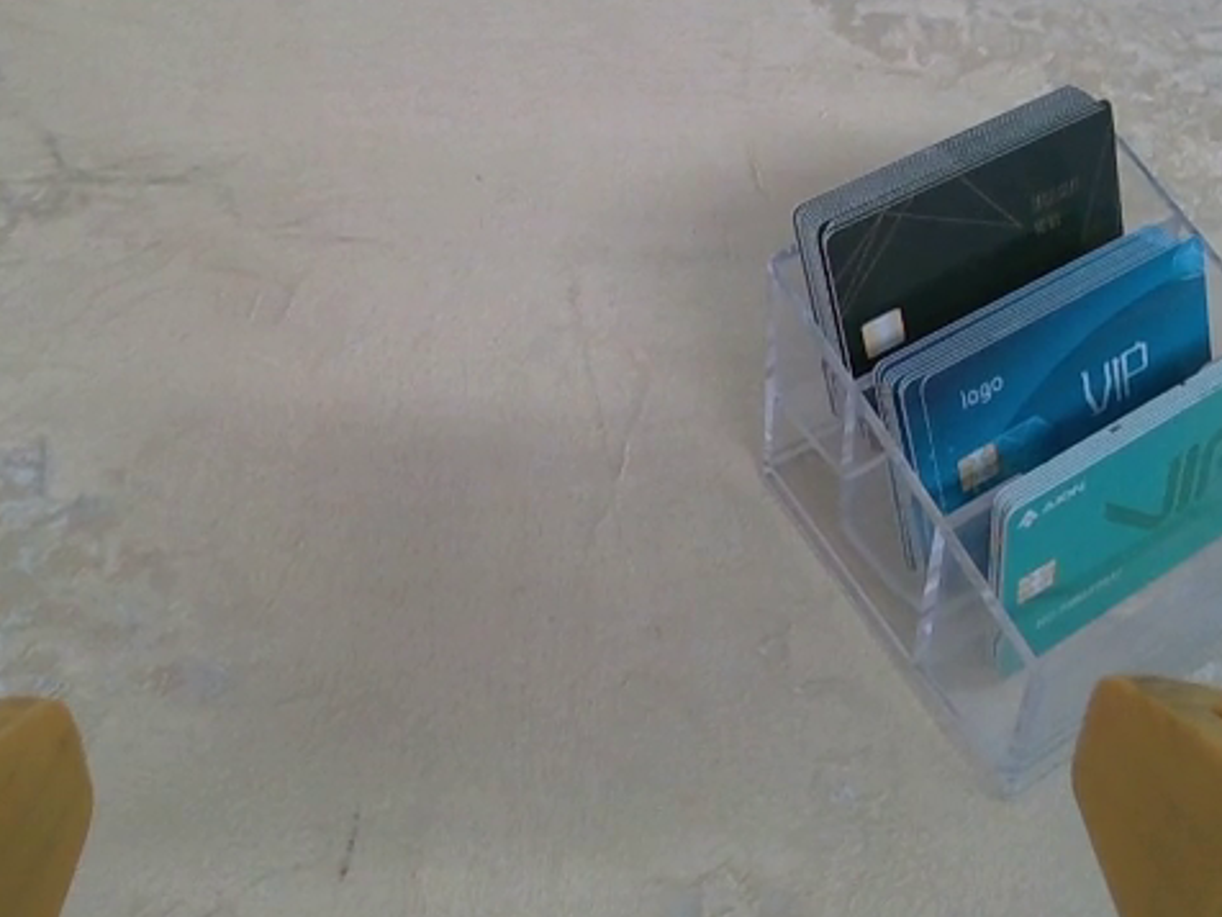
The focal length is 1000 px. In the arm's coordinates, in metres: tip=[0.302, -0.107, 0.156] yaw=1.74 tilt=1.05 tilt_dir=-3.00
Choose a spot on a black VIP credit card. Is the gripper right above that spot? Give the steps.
Black VIP credit card: pixel (974, 217)
Where the gripper would land: (536, 898)
Offset right in the picture ~ 0.097 m
Offset up in the picture ~ 0.132 m
Picture right, in the arm's axes = (cos(yaw), sin(yaw)) = (cos(1.74), sin(1.74)) = (-0.168, 0.986)
Picture up, in the arm's axes = (-sin(yaw), cos(yaw)) = (-0.986, -0.168)
Move = offset right * picture right + offset up * picture up = 0.097 * (-0.168, 0.986) + 0.132 * (-0.986, -0.168) = (-0.146, 0.073) m
New position = tip + move = (0.302, -0.107) + (-0.146, 0.073) = (0.156, -0.034) m
Distance to move = sqrt((-0.146)**2 + 0.073**2) = 0.163 m
Lined up (within 0.02 m)? 0.163 >= 0.02, so no
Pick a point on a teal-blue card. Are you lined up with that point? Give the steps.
Teal-blue card: pixel (1156, 486)
Where the gripper would land: (536, 898)
Offset right in the picture ~ 0.137 m
Offset up in the picture ~ 0.079 m
Picture right, in the arm's axes = (cos(yaw), sin(yaw)) = (cos(1.74), sin(1.74)) = (-0.168, 0.986)
Picture up, in the arm's axes = (-sin(yaw), cos(yaw)) = (-0.986, -0.168)
Move = offset right * picture right + offset up * picture up = 0.137 * (-0.168, 0.986) + 0.079 * (-0.986, -0.168) = (-0.101, 0.122) m
New position = tip + move = (0.302, -0.107) + (-0.101, 0.122) = (0.201, 0.015) m
Distance to move = sqrt((-0.101)**2 + 0.122**2) = 0.158 m
Lined up (within 0.02 m)? 0.158 >= 0.02, so no
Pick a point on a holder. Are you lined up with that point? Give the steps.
Holder: pixel (940, 640)
Where the gripper would land: (536, 898)
Offset right in the picture ~ 0.090 m
Offset up in the picture ~ 0.050 m
Picture right, in the arm's axes = (cos(yaw), sin(yaw)) = (cos(1.74), sin(1.74)) = (-0.168, 0.986)
Picture up, in the arm's axes = (-sin(yaw), cos(yaw)) = (-0.986, -0.168)
Move = offset right * picture right + offset up * picture up = 0.090 * (-0.168, 0.986) + 0.050 * (-0.986, -0.168) = (-0.064, 0.080) m
New position = tip + move = (0.302, -0.107) + (-0.064, 0.080) = (0.238, -0.027) m
Distance to move = sqrt((-0.064)**2 + 0.080**2) = 0.102 m
Lined up (within 0.02 m)? 0.102 >= 0.02, so no
